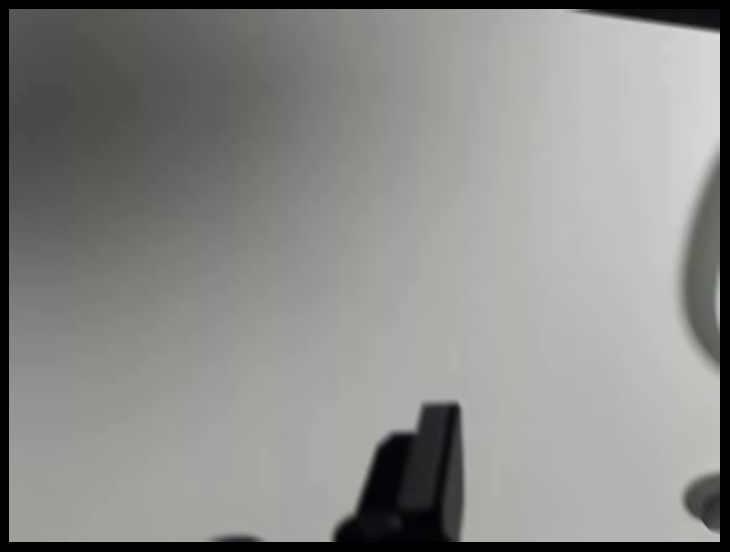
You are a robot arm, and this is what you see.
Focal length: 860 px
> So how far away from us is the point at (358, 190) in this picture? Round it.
Its depth is about 0.51 meters.
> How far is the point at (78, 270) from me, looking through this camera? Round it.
About 0.56 meters from the camera.
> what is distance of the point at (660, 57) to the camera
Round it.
The depth is 0.46 meters.
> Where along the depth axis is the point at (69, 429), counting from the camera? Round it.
It's about 0.59 meters away.
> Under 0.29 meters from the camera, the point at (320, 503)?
no
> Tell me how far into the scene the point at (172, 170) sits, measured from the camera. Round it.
0.53 meters.
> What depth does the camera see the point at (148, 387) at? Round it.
Around 0.57 meters.
